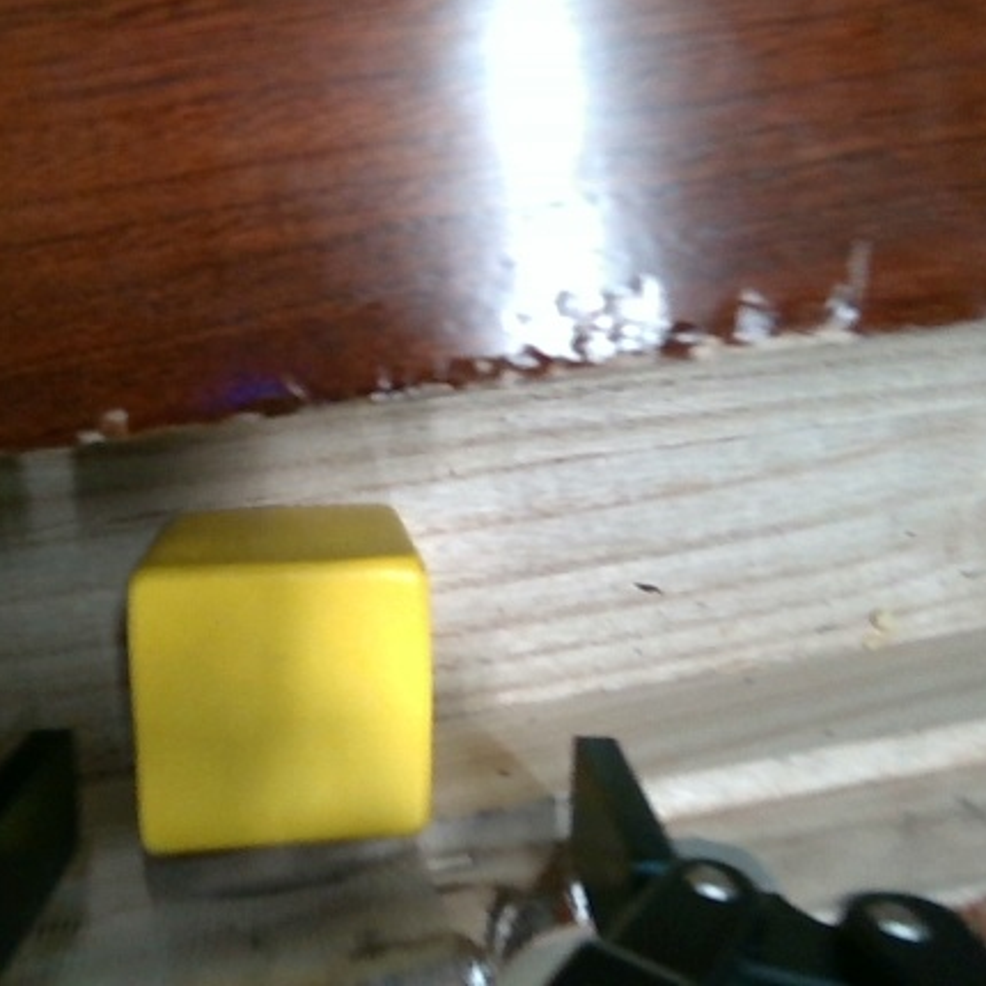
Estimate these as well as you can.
Operator: need width of the yellow block
Use centimeters.
Robot: Roughly 5 centimeters.
Operator: Please tell me the depth of the yellow block as seen from the camera. Use centimeters.
Robot: Roughly 15 centimeters.
